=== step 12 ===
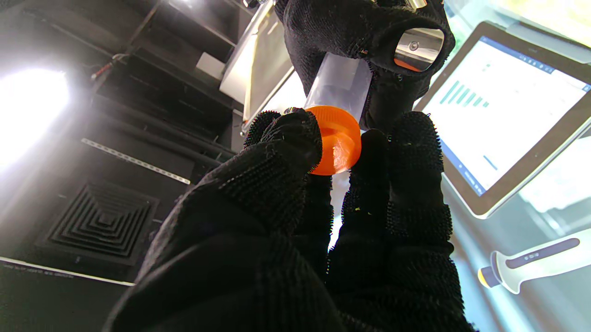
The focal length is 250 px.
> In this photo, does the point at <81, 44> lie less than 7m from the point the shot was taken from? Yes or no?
yes
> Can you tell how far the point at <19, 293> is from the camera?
roughly 1.4m
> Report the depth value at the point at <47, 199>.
roughly 1.7m
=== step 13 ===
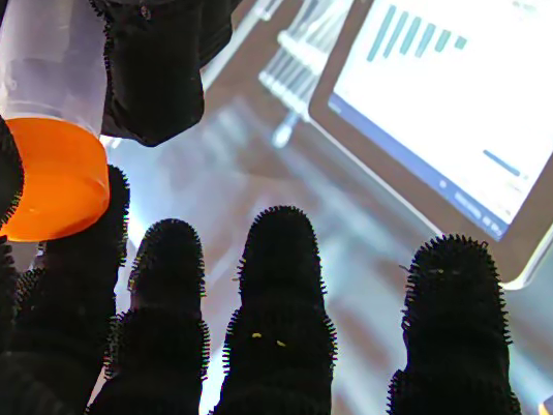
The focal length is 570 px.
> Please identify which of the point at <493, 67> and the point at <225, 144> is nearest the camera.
the point at <493, 67>
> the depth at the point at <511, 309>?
roughly 0.7m
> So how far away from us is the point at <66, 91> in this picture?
roughly 0.1m
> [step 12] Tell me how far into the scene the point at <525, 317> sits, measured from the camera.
roughly 0.5m
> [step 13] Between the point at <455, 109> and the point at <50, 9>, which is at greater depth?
the point at <455, 109>
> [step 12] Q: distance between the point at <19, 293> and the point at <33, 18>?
roughly 2.9m
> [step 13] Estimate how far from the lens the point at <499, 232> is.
roughly 0.7m
